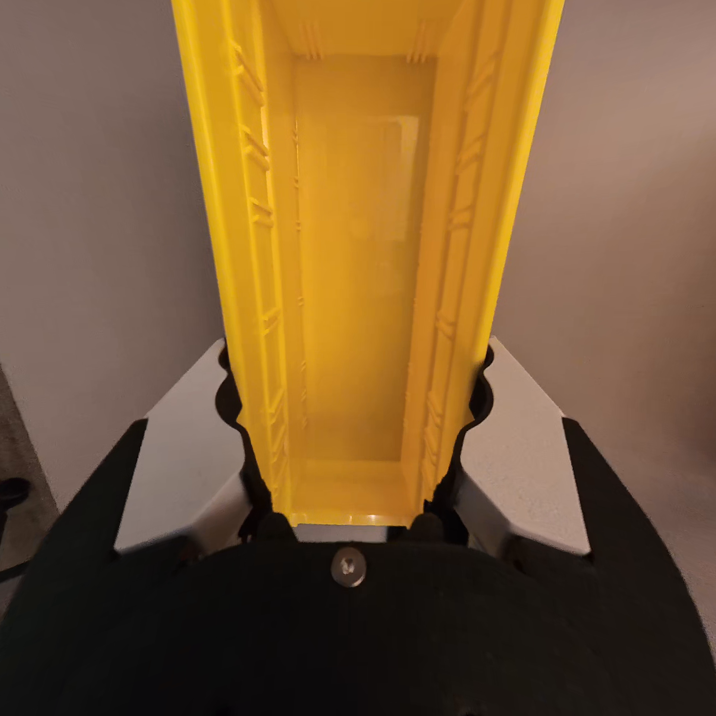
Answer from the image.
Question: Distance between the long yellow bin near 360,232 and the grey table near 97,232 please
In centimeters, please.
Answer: 18.3

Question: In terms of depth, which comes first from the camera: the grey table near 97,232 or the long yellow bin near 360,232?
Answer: long yellow bin

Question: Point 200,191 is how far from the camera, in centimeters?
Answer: 19.3

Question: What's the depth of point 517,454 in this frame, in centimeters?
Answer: 7.4

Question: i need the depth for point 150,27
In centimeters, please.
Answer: 16.7

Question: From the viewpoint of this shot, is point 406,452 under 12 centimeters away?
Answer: No.

